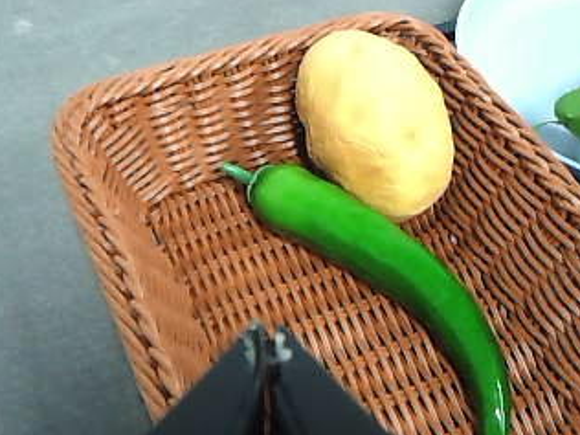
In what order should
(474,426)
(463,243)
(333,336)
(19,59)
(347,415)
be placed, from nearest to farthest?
(347,415)
(474,426)
(333,336)
(463,243)
(19,59)

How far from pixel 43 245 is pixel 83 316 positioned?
1.83 inches

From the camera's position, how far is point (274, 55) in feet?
1.309

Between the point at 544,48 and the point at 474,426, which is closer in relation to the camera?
the point at 474,426

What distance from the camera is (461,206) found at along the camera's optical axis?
0.394 metres

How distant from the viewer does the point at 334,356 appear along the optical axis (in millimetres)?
356

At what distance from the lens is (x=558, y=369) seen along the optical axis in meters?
0.349

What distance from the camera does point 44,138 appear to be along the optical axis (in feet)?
1.446

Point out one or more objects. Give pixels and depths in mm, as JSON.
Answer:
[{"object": "round orange-yellow fruit", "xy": [373, 122], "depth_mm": 360}, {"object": "long green chilli pepper", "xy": [391, 268], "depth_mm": 354}]

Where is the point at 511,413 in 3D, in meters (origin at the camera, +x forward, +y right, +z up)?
(0.333, 0.086, -0.077)

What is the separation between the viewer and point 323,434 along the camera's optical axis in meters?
0.095

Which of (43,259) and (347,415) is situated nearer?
(347,415)

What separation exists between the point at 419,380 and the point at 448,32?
0.786 feet

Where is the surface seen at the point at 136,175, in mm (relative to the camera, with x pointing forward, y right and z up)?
(390, -72, 20)

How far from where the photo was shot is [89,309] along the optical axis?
14.81 inches

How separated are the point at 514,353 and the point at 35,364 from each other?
20.5 centimetres

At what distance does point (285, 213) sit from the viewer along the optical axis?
36.9 cm

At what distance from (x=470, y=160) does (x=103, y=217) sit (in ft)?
0.560
